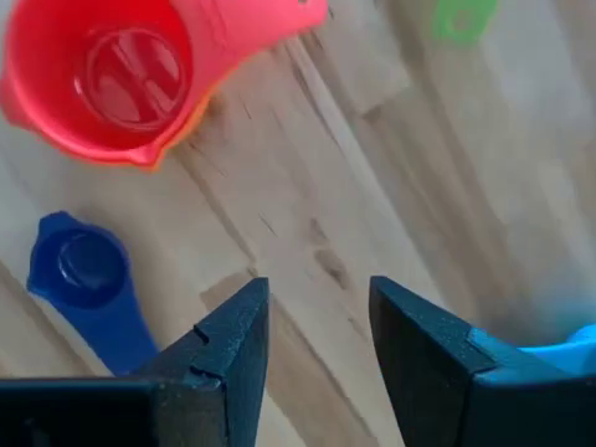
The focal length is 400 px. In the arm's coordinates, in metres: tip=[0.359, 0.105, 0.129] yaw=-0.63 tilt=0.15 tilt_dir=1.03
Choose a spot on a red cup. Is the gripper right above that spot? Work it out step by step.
Red cup: pixel (97, 81)
Spot straight below the gripper: (307, 208)
Gap right in the image ≈ -0.113 m
Gap up in the image ≈ 0.071 m
Image right, in the arm's axes = (cos(yaw), sin(yaw)) = (cos(-0.63), sin(-0.63)) = (0.808, -0.589)
Image up, in the arm's axes = (-sin(yaw), cos(yaw)) = (0.589, 0.808)
Move = gap right × image right + gap up × image up = -0.113 × (0.808, -0.589) + 0.071 × (0.589, 0.808) = (-0.049, 0.124) m
Goal = tip + move = (0.359, 0.105) + (-0.049, 0.124) = (0.310, 0.229) m
Length of the move = √((-0.049)² + 0.124²) = 0.133 m
Lined up (within 0.02 m)? 0.133 ≥ 0.02, so no
